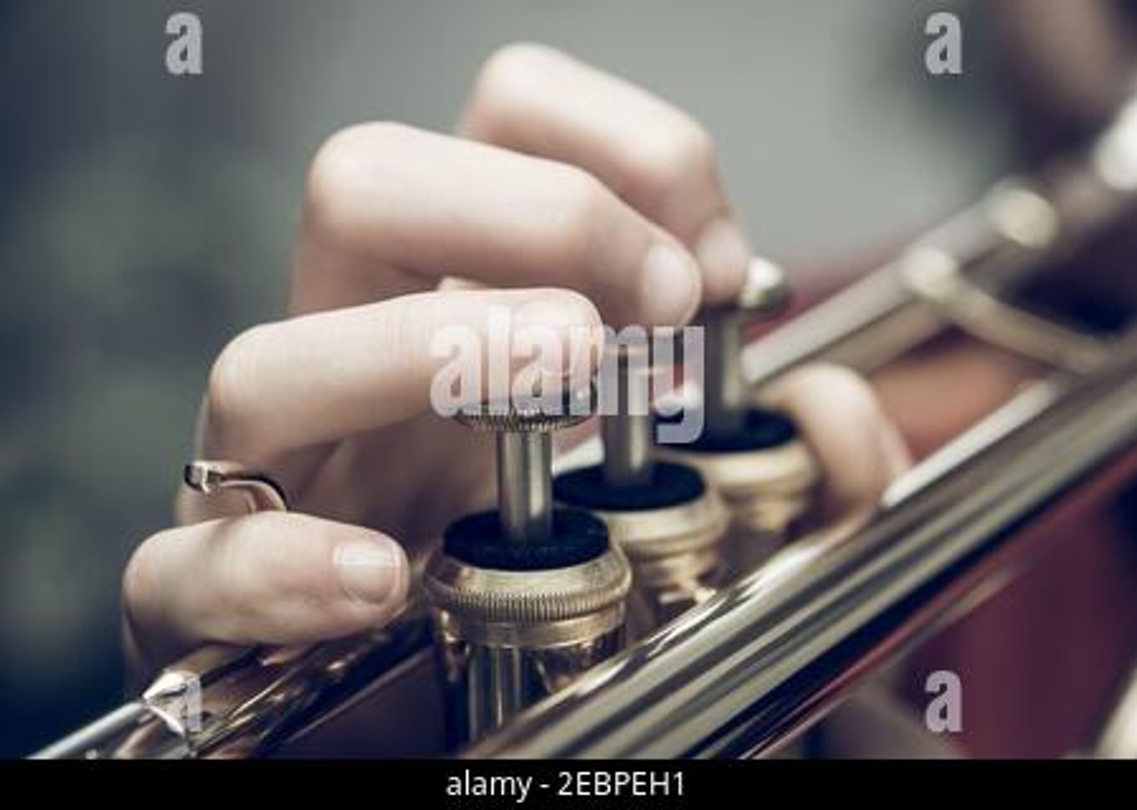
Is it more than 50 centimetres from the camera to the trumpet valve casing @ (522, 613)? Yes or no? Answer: No
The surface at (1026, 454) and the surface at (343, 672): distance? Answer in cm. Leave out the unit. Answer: 9.4
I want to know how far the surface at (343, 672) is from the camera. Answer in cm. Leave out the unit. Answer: 22.4
